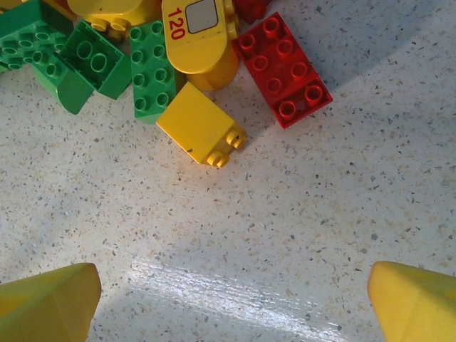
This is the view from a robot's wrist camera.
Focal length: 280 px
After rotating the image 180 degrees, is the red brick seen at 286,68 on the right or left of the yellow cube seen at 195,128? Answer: left
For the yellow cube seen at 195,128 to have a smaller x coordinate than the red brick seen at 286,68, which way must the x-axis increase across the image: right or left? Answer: right
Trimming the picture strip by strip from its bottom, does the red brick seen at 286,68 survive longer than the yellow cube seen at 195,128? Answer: yes
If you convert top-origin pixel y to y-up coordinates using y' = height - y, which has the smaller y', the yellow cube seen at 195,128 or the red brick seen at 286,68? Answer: the yellow cube
